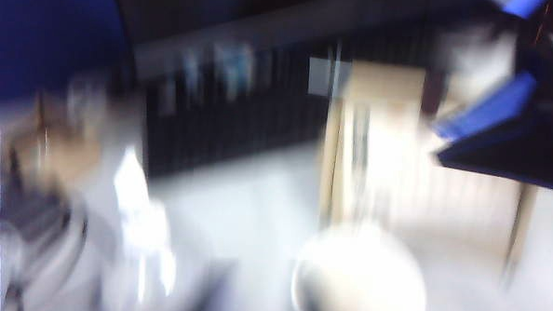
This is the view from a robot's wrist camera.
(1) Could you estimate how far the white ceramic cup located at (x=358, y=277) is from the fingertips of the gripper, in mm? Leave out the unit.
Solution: 349
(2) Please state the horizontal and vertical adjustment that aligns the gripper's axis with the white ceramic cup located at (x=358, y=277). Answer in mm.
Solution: 58 right; 273 down
